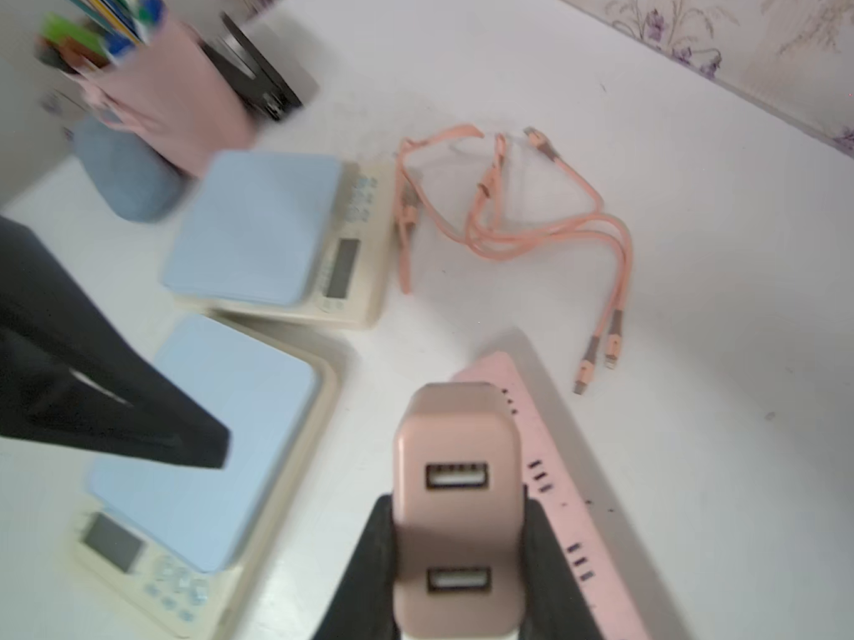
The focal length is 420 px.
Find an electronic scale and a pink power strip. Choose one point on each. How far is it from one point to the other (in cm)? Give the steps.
Electronic scale: pixel (281, 251), depth ~ 32.1 cm
Pink power strip: pixel (544, 472), depth ~ 24.7 cm
Gap across the image ~ 22.5 cm
Depth gap = 32.1 - 24.7 = 7.4 cm
Total distance = sqrt(gap across the image**2 + depth gap**2) = sqrt(22.5**2 + 7.4**2) = 23.7 cm
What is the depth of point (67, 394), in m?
0.143
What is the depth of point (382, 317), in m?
0.323
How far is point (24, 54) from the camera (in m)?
0.440
